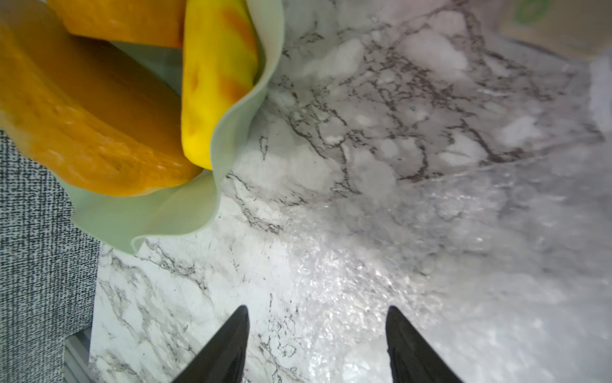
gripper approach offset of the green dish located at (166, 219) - 3 centimetres
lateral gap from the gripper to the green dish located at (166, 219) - 8 centimetres to the left
